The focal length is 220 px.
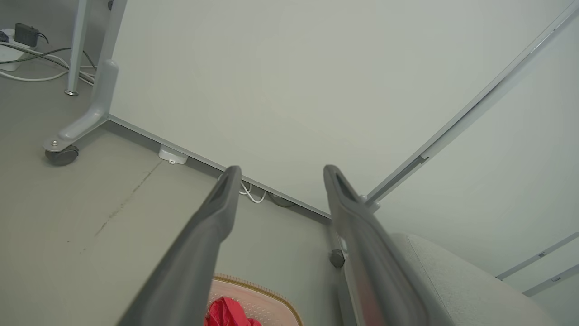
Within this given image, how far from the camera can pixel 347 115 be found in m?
0.707

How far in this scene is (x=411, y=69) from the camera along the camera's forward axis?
2.097 ft

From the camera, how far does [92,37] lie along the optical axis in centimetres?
93.1

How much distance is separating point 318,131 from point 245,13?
0.391m

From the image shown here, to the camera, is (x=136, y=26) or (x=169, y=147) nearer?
(x=136, y=26)

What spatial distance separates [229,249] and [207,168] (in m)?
0.337

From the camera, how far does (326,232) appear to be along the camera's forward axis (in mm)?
987

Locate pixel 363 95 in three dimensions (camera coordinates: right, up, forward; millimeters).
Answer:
(226, 185, 674)

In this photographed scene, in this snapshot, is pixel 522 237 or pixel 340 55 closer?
pixel 340 55

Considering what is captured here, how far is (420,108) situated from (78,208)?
98.8 cm

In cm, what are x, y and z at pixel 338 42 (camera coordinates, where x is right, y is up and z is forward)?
(13.1, 30.4, 59.0)

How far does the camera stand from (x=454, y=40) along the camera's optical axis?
0.598 m

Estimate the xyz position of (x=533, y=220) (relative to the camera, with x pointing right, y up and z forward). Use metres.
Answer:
(1.181, -0.314, 1.008)

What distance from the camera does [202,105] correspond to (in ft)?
2.180

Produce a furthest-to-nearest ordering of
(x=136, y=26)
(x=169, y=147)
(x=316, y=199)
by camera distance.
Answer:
1. (x=316, y=199)
2. (x=169, y=147)
3. (x=136, y=26)

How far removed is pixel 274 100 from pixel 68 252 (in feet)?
1.976

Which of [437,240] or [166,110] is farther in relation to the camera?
[437,240]

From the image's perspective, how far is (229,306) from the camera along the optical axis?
1.424 feet

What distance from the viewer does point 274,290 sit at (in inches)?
25.22

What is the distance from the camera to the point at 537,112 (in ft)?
2.341

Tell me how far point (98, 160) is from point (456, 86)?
1095 millimetres

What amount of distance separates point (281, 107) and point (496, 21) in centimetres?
64.2

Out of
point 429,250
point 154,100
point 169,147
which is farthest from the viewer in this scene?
point 169,147
